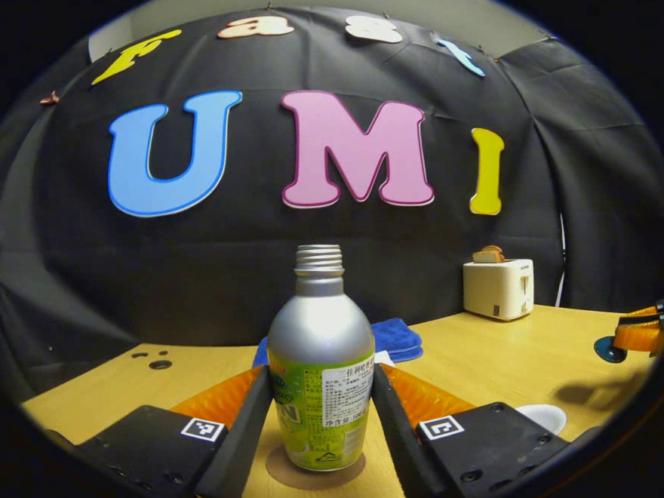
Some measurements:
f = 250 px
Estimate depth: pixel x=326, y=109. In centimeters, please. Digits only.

45.0

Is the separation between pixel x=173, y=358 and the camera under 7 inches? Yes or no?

No.

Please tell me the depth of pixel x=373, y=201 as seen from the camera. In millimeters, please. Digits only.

509

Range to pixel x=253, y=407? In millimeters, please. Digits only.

85

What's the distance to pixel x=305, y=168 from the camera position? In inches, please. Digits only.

17.7

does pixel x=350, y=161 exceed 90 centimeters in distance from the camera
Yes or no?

No.

